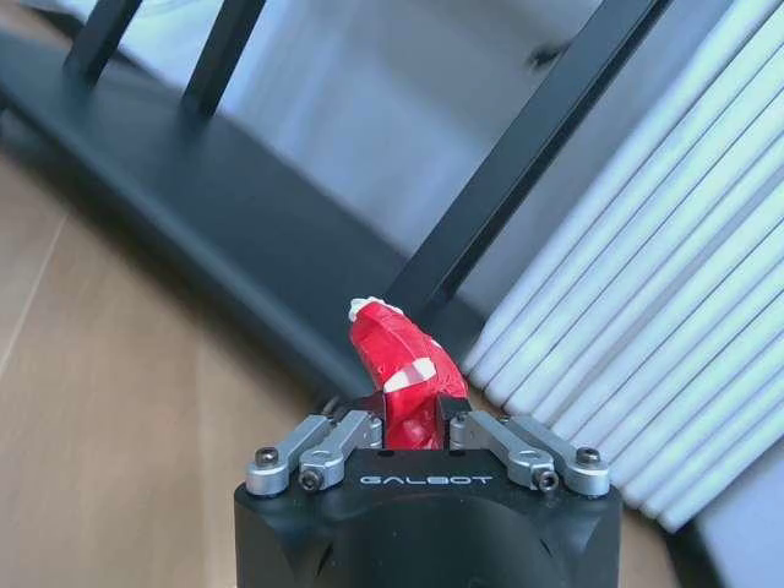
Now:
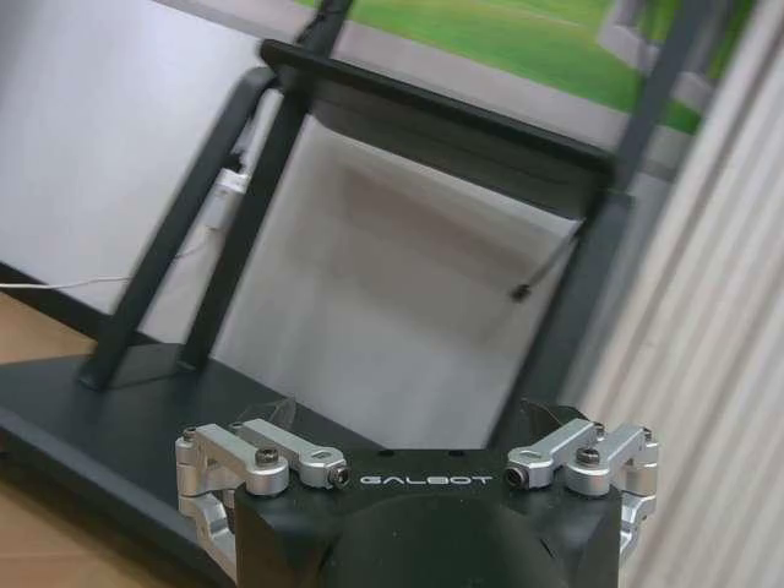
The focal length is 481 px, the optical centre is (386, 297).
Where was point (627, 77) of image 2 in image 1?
out of view
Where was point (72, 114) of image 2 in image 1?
out of view
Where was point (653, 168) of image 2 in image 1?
out of view
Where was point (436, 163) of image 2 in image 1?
out of view
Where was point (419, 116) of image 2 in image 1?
out of view
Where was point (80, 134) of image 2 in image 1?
out of view
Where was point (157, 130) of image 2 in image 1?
out of view
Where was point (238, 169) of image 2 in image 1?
out of view
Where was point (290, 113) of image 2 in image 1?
out of view
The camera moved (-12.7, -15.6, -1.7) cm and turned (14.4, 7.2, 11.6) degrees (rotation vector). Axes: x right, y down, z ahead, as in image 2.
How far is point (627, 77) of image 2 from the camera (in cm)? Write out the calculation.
Same point in image 1: out of view, so can't triangulate
Estimated depth ≈ 80.3 cm
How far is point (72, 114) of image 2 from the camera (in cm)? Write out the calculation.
Same point in image 1: out of view, so can't triangulate
Estimated depth ≈ 100.2 cm
